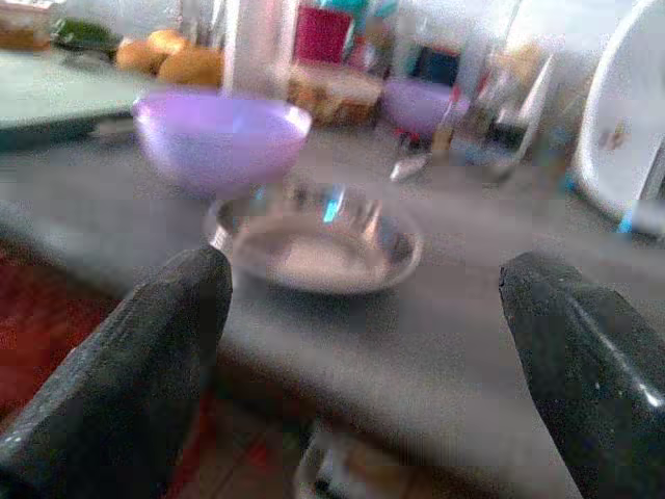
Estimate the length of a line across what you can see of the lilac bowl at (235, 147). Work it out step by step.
Actual span ~ 11.7 cm
Edges: (139, 136), (297, 155)
Span in the image = sqrt((297 - 139)**2 + (155 - 136)**2) = 159 px
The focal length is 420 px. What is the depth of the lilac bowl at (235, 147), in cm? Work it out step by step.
Distance from the camera = focal length * actual span / span in the image = 420 * 11.7 / 159 = 30.9 cm
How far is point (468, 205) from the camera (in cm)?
44.0
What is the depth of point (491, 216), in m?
0.424
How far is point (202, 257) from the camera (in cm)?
9.0
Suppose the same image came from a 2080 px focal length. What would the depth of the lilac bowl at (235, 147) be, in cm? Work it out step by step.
Distance from the camera = focal length * actual span / span in the image = 2080 * 11.7 / 159 = 153.1 cm
